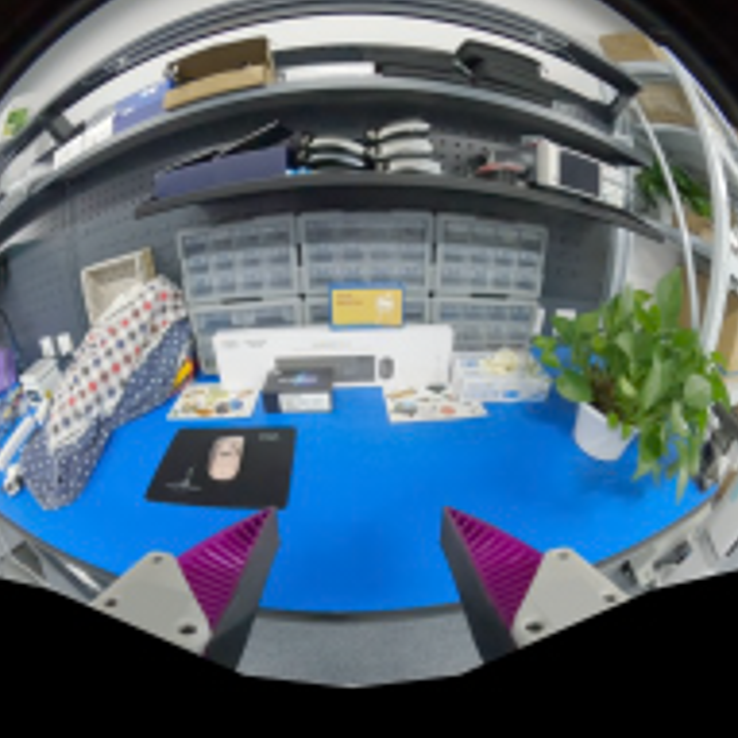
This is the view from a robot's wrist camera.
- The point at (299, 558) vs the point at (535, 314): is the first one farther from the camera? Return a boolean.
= False
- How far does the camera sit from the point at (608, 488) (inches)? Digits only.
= 18.4
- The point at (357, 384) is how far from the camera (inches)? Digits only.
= 30.6
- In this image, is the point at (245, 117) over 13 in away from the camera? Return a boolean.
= True
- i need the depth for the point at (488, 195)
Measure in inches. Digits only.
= 30.6
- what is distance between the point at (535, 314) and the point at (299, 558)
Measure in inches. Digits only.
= 29.8
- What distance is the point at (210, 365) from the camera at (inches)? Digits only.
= 31.8
